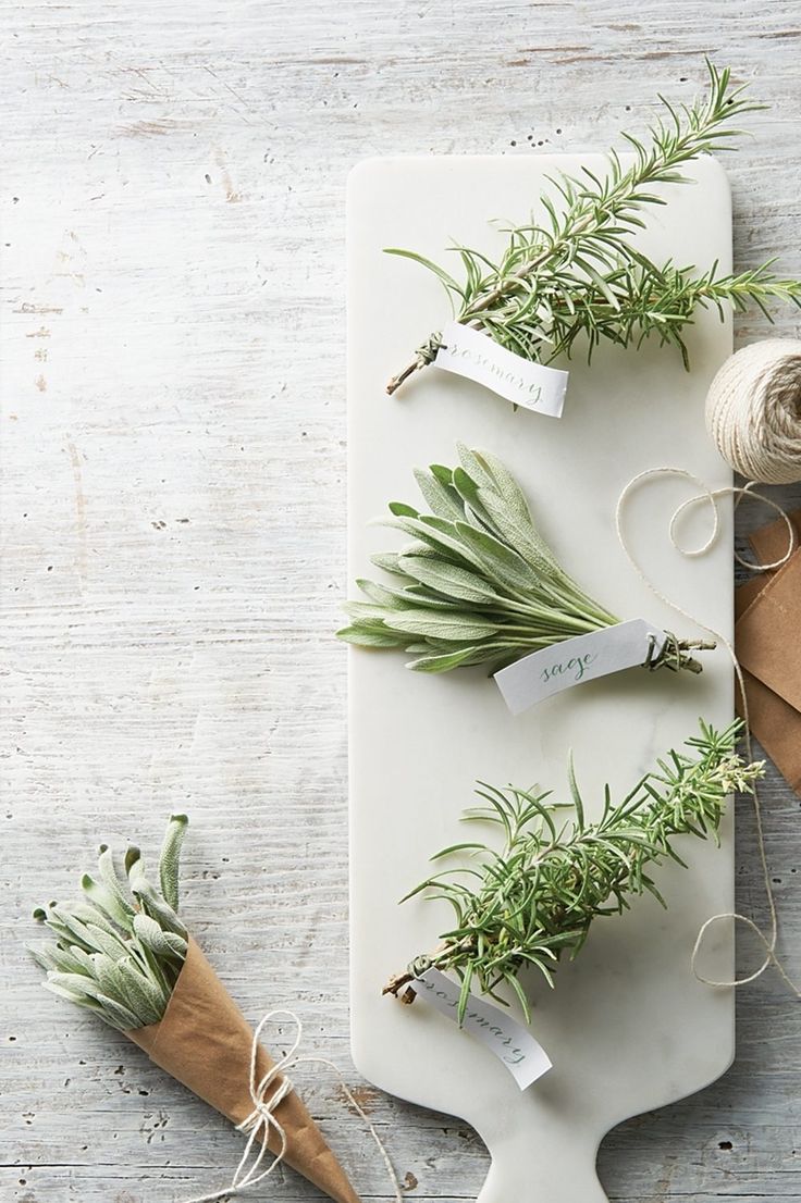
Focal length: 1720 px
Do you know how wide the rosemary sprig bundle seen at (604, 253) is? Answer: 10.9 cm
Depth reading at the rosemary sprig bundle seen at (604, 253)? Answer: 81.1 cm
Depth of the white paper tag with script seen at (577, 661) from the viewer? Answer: 82.3 cm
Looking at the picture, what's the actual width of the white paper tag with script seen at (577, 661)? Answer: 2.1 cm
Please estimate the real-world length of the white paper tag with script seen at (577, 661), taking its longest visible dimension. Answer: 8.3 cm
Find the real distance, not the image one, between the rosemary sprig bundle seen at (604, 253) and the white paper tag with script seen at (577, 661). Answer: 19.4 cm
